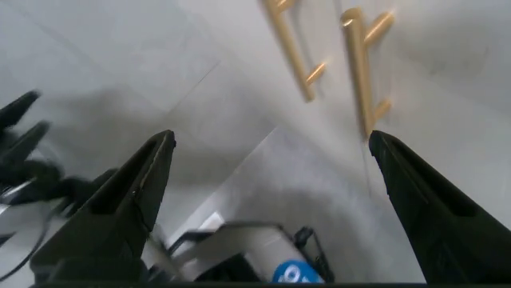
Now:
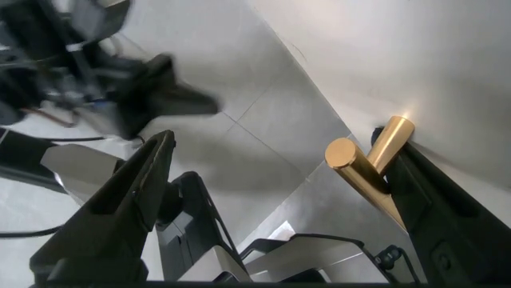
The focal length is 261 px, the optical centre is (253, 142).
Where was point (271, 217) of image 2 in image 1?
[201, 208]
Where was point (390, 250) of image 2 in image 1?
[304, 229]
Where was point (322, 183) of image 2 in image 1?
[250, 174]
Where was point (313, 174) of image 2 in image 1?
[241, 165]
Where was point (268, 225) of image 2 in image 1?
[199, 215]
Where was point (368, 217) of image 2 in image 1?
[288, 203]
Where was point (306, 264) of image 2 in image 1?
[233, 250]
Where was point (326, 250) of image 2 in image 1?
[251, 235]
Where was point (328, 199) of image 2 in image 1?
[255, 189]
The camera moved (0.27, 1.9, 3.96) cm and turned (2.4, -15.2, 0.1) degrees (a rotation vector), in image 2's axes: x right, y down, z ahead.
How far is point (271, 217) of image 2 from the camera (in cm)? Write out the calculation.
In image 1: (201, 208)
Lens distortion: small
Corrected for the turn = (201, 208) rotated by (-2.4, 15.2, -0.1) degrees = (271, 219)
Parallax in y = 219 - 217 = 2 px, too small to triangulate
Estimated depth ~ 100.3 cm
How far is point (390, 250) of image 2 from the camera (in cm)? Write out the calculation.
In image 1: (304, 229)
Lens distortion: small
Corrected for the turn = (304, 229) rotated by (-2.4, 15.2, -0.1) degrees = (383, 250)
Parallax in x = 383 - 390 = -7 px, too small to triangulate
Estimated depth ~ 51.3 cm
